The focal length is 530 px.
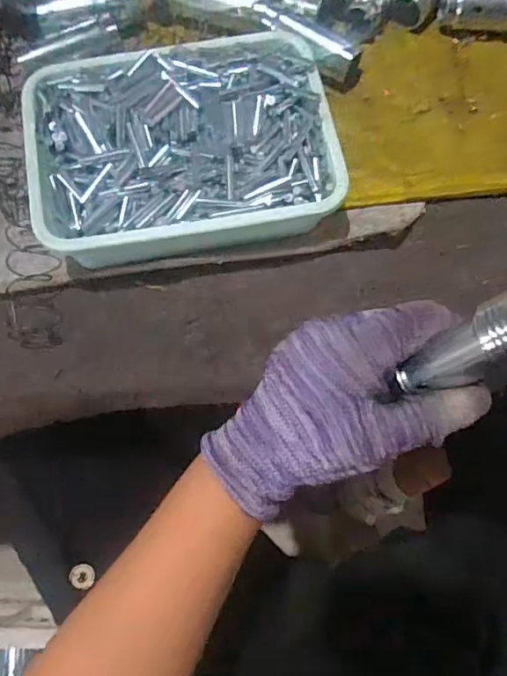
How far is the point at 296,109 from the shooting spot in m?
0.304

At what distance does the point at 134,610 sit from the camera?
24.8 centimetres

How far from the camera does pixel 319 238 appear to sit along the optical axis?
32.4 cm

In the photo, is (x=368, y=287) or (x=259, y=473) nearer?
(x=259, y=473)

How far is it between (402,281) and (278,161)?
10.1 centimetres

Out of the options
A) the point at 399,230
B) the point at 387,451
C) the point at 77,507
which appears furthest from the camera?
the point at 77,507

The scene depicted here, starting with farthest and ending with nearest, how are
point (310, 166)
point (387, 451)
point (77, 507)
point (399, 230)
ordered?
1. point (77, 507)
2. point (399, 230)
3. point (310, 166)
4. point (387, 451)

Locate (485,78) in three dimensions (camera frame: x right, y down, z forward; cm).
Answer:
(16.2, -18.1, 36.9)

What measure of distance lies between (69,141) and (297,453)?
20.8 cm

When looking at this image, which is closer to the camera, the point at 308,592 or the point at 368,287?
the point at 368,287

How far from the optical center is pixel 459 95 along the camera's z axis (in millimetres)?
361

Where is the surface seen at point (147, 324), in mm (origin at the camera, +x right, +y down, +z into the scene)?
(-62, -8, 308)

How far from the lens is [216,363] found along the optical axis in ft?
0.994

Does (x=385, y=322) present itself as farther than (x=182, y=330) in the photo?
No

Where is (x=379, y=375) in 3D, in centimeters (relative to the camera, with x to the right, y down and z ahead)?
(5.6, 1.7, 23.6)

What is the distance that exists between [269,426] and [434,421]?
75mm

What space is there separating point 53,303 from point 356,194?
0.643ft

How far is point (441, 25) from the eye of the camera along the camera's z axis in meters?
0.375

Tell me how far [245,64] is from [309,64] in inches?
1.49

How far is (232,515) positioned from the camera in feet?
0.867

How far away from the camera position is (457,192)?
340 mm

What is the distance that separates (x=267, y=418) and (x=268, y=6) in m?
0.280

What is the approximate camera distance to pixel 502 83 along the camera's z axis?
0.368m
